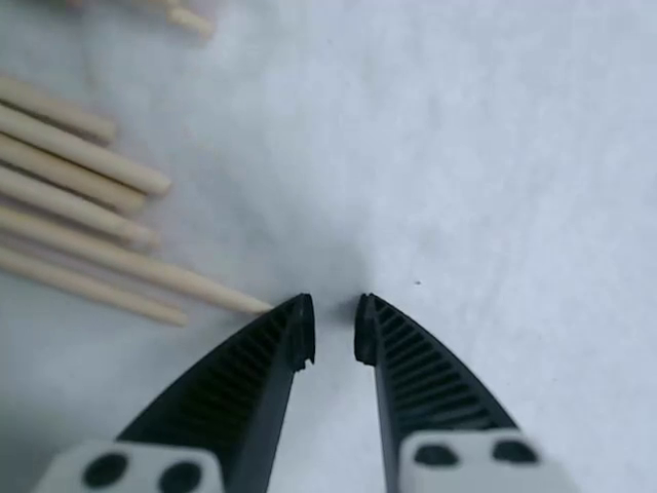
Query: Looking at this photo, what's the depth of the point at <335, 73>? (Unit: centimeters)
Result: Estimated at 13.4 cm.
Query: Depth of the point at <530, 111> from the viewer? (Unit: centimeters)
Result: It's about 14.6 cm away.
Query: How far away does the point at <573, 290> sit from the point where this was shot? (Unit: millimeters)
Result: About 164 mm.
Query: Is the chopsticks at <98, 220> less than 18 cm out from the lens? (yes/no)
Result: yes
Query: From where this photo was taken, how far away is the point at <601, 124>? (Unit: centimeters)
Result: 15.0 cm.
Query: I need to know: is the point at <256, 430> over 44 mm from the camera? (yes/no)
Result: yes
